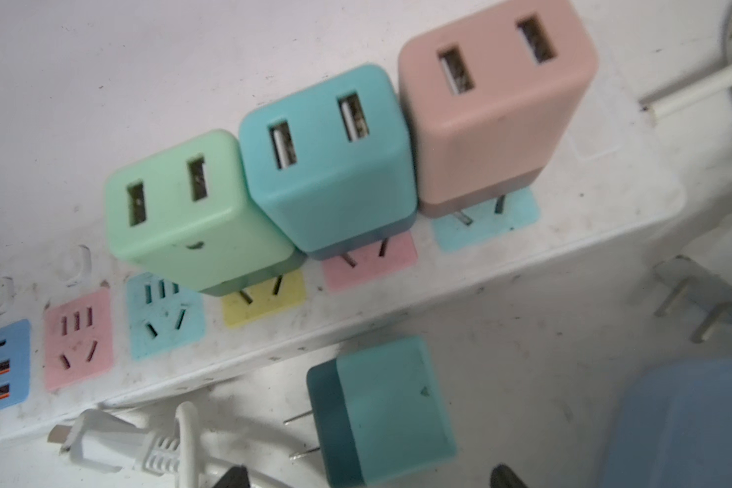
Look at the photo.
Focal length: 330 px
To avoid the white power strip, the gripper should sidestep left.
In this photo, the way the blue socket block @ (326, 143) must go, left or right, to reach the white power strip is right.
